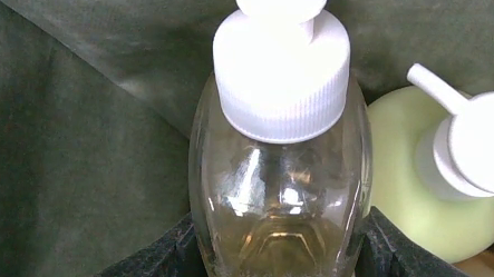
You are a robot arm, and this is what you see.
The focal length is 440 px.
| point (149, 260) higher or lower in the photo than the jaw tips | Lower. |
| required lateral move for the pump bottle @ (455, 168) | Right. |
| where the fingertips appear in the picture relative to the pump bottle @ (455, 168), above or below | Below. |
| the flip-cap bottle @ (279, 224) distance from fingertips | 0.050 m. |
